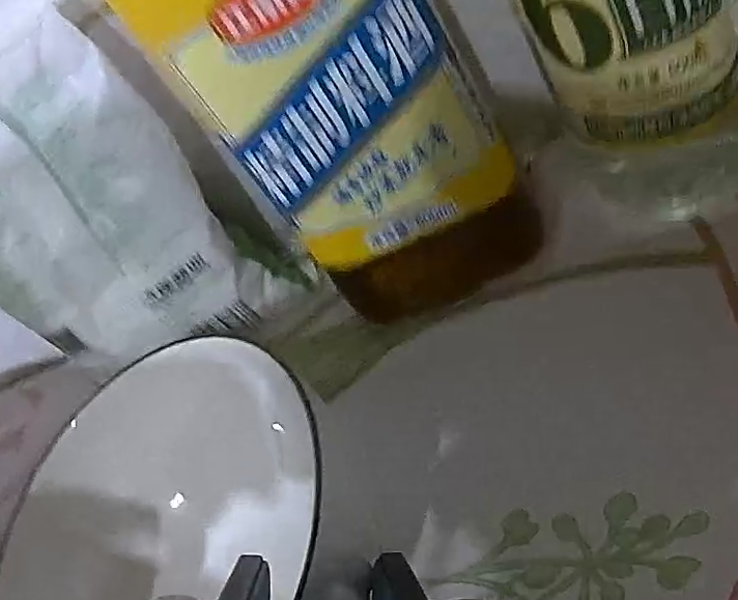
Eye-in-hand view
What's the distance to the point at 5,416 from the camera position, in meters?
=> About 0.366 m
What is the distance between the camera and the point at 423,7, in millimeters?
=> About 200 mm
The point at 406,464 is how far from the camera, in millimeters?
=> About 233 mm
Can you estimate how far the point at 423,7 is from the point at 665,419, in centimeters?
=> About 13.0 cm
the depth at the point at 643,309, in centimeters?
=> About 22.6 cm
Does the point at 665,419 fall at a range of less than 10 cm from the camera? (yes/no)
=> No
